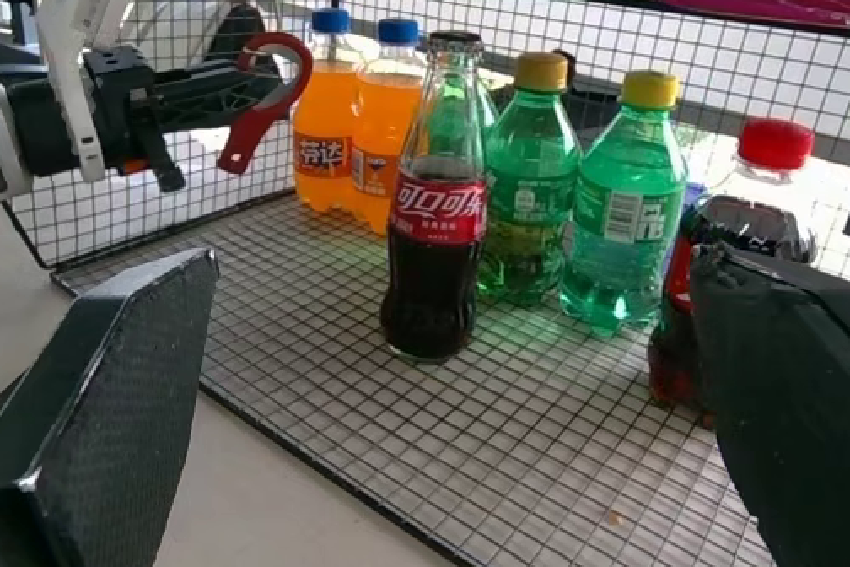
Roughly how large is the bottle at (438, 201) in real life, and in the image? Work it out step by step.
Physical span ≈ 17.7 cm
Endpoints: (421, 359), (458, 32)
Apparent span = √((458 − 421)² + (359 − 32)²) = 329 px
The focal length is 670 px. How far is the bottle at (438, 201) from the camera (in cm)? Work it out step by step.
Distance from the camera = focal length × physical span ÷ apparent span = 670 × 17.7 ÷ 329 = 36.0 cm
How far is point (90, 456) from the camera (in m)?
0.062
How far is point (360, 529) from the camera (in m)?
0.274
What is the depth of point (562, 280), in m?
0.427
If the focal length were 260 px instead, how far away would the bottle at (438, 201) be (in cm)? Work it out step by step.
Distance from the camera = focal length × physical span ÷ apparent span = 260 × 17.7 ÷ 329 = 14.0 cm
